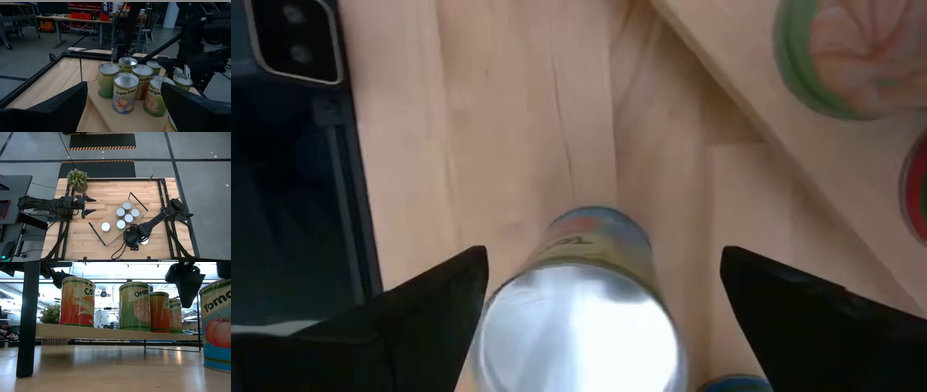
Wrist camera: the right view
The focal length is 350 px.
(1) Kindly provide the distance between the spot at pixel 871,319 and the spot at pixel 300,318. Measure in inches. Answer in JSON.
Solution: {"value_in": 12}
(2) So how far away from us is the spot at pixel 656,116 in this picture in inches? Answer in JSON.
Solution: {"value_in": 7}
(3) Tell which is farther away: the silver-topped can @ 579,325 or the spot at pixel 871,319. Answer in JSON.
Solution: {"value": "silver-topped can @ 579,325"}
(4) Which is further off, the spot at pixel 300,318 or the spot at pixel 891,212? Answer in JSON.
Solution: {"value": "spot at pixel 300,318"}
